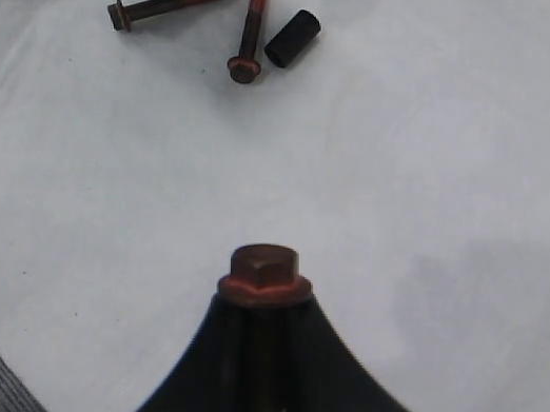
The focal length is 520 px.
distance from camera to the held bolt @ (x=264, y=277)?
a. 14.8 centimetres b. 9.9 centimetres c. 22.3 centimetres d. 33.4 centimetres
b
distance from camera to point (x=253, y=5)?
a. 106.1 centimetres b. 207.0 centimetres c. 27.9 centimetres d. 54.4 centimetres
c
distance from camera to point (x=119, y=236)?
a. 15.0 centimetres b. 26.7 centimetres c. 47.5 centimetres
b
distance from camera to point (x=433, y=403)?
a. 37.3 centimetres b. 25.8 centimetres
b
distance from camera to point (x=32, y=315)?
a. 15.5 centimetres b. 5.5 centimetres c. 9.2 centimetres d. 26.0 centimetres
d
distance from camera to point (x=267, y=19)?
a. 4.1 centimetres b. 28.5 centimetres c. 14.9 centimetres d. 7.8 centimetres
b
